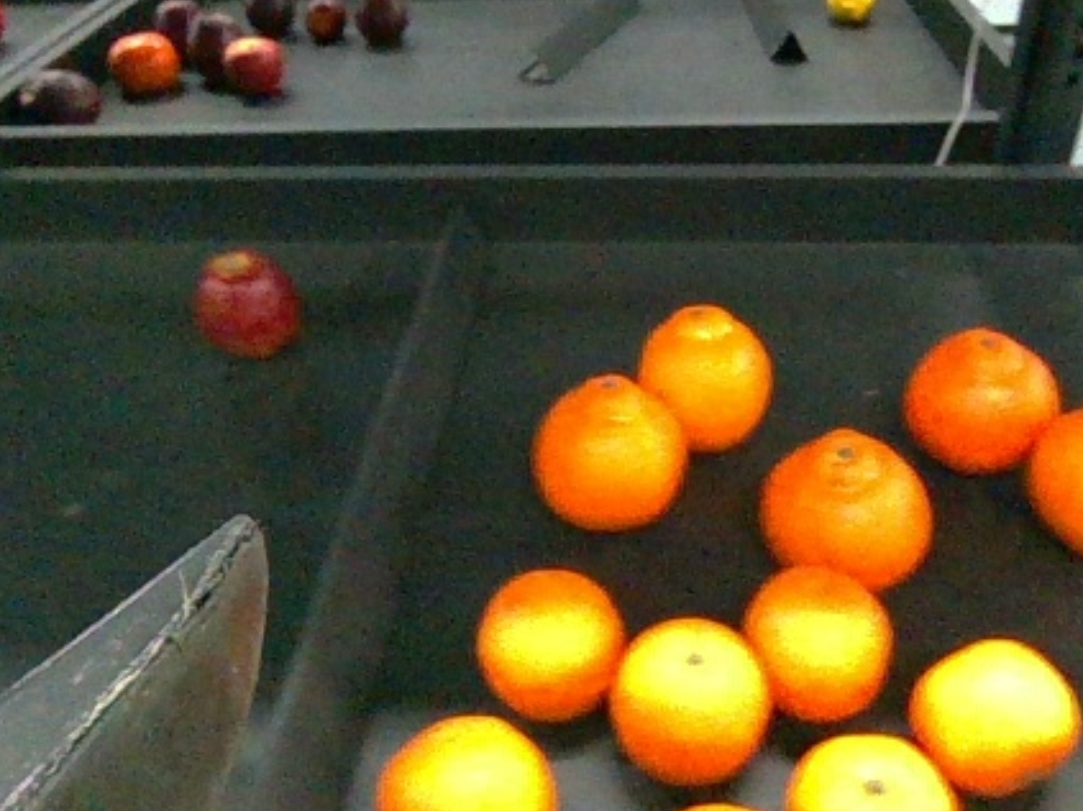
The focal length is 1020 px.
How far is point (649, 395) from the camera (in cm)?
66.8
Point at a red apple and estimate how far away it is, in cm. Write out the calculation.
Location: (247, 305)
Opposite edges: (195, 304), (300, 304)
Apparent span = 300 − 195 = 105 px
Physical span ≈ 8.1 cm
Depth = focal length × physical span ÷ apparent span = 1020 × 8.1 ÷ 105 = 78.7 cm
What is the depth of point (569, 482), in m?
0.626
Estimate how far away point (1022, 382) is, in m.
0.655
